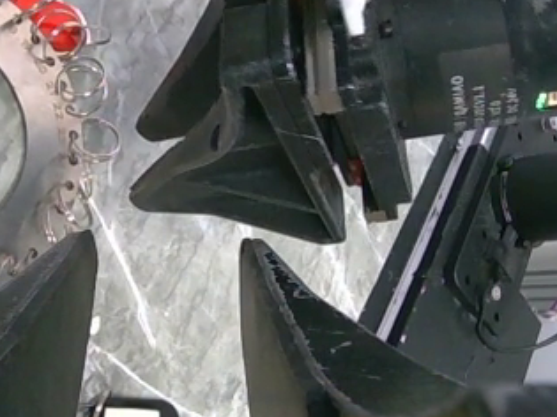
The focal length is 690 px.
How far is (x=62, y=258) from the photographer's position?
4.84 inches

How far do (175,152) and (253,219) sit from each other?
39 mm

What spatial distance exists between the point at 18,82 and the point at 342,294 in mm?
218

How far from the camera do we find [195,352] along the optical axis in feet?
1.091

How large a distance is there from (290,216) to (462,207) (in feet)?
0.938

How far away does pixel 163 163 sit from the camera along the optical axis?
0.763 ft

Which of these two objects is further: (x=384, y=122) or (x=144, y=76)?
(x=144, y=76)

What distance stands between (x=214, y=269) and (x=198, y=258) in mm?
11

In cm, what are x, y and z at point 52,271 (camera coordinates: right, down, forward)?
(-3.9, 1.1, 11.6)

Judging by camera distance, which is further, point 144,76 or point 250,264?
point 144,76

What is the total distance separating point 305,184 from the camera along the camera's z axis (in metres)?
0.203

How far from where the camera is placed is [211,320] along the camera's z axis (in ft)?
1.120

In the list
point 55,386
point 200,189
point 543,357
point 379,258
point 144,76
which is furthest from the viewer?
point 543,357

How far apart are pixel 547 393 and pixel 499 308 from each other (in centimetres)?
48.9

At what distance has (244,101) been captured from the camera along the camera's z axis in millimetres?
172

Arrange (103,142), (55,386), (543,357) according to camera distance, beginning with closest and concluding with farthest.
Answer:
(55,386) < (103,142) < (543,357)

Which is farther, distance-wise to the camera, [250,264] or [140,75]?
[140,75]

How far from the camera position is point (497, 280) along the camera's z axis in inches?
19.79

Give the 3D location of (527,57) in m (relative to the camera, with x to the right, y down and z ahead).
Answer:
(0.061, -0.037, 0.176)

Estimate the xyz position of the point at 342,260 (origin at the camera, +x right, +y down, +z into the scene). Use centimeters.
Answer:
(3.6, 3.0, 41.3)

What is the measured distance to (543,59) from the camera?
17.6 centimetres

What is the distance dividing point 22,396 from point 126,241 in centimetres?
23.0

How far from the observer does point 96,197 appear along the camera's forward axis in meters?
0.305
